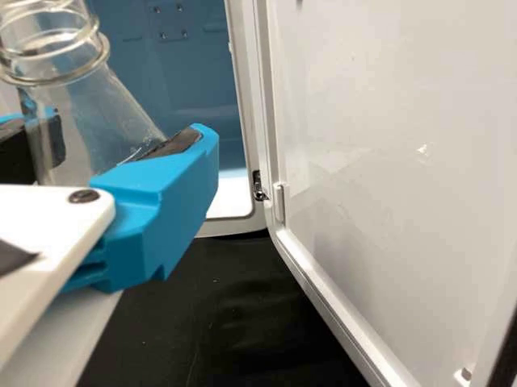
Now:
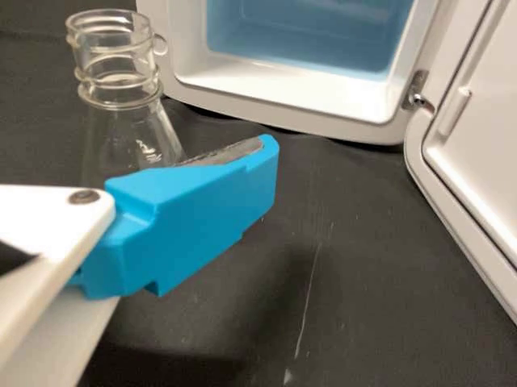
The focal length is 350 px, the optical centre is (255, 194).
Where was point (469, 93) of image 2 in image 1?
[281, 187]
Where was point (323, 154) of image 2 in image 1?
[205, 255]
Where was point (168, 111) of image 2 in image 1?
hidden
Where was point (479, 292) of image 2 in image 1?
[335, 356]
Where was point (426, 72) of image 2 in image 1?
[258, 170]
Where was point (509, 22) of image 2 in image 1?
[279, 133]
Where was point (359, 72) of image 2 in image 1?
[233, 170]
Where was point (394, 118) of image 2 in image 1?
[255, 209]
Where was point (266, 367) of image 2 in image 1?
out of view
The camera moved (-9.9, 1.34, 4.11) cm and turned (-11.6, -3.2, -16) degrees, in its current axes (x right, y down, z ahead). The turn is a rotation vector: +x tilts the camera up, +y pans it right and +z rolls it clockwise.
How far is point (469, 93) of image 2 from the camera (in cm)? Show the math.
Match in image 1: (281, 187)
Lens distortion: small
Corrected for the turn = (281, 187) rotated by (11.6, 3.2, 16) degrees = (312, 126)
Shift in x = 312 - 469 = -157 px
Pixels from centre = 312 - 255 = 57 px
Depth = (focal length · move right - pixels from centre · move ahead) / shift = (350 · (-9.9) - 57 · 4.11) / (-157) = (-3465 - 234.27) / (-157) = -3699.27 / (-157) = 23.6 cm
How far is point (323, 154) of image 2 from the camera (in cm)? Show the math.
Match in image 1: (205, 255)
Lens distortion: small
Corrected for the turn = (205, 255) rotated by (11.6, 3.2, 16) degrees = (220, 171)
Shift in x = 220 - 323 = -103 px
Pixels from centre = 220 - 255 = -35 px
Depth = (focal length · move right - pixels from centre · move ahead) / shift = (350 · (-9.9) - (-35) · 4.11) / (-103) = (-3465 - (-143.85)) / (-103) = -3321.15 / (-103) = 32.2 cm
